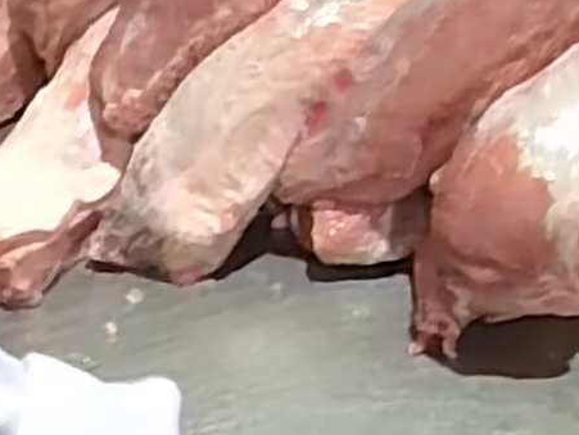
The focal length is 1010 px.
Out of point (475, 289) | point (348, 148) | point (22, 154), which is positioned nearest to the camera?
point (475, 289)

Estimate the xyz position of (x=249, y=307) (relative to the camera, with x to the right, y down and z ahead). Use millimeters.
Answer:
(-31, 70, 791)

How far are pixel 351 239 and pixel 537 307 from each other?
0.529 ft

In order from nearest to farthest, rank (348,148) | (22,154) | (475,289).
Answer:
(475,289), (348,148), (22,154)

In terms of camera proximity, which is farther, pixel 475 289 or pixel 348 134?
pixel 348 134

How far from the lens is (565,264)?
25.69 inches

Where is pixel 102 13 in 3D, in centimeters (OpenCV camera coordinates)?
(-17.2, -18.8, 91.2)

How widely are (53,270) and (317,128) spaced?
0.238 meters

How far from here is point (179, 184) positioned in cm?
78.6

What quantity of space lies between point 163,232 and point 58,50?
26.3cm

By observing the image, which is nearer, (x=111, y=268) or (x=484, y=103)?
(x=484, y=103)

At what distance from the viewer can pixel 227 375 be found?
72.3cm

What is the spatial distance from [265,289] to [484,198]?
21.4 cm

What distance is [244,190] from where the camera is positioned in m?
0.782

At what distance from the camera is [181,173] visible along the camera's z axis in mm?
785

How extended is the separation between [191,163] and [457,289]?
227 mm

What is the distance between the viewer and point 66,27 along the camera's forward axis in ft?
3.062

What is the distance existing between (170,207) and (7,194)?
0.140 metres

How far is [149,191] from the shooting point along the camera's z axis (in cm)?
79.2

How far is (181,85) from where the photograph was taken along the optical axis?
2.588ft

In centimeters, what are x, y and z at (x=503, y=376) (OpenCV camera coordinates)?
(14.8, 11.0, 71.1)

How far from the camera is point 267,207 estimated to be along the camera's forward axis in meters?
0.854
